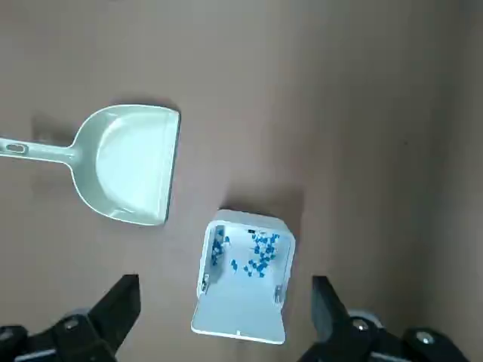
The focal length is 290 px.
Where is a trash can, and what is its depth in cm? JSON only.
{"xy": [246, 276], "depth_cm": 60.6}
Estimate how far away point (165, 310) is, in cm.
62.2
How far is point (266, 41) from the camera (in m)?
0.554
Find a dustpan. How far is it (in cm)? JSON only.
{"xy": [131, 166], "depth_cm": 58.6}
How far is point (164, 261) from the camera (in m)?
0.609
